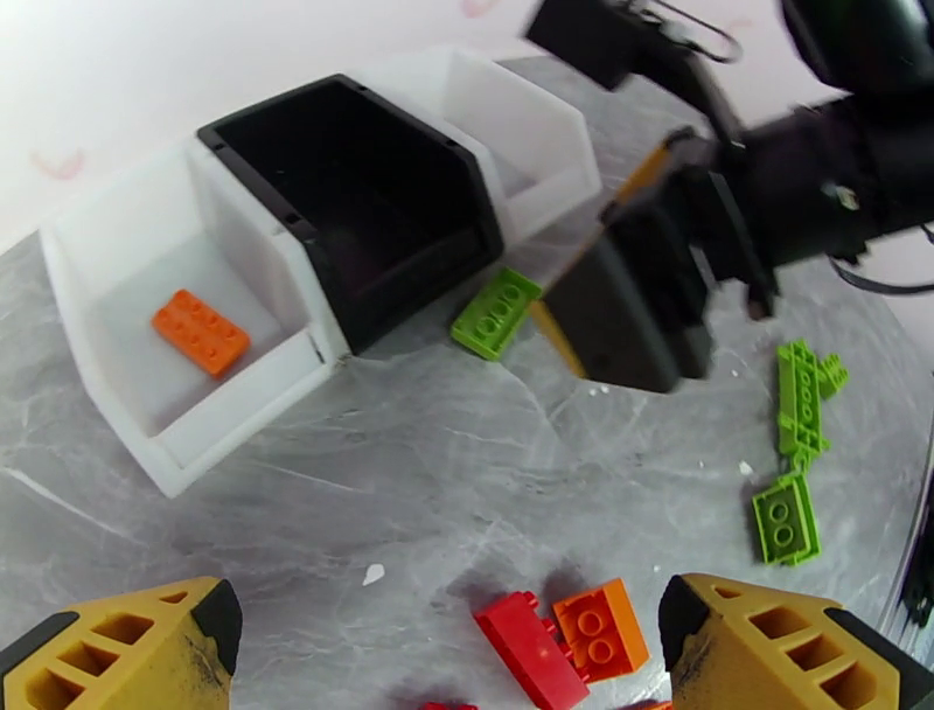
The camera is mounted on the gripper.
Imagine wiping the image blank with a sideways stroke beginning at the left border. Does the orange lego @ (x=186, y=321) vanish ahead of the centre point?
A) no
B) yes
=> B) yes
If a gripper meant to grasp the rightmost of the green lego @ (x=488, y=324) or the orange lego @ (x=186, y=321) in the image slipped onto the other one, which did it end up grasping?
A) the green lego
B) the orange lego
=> B) the orange lego
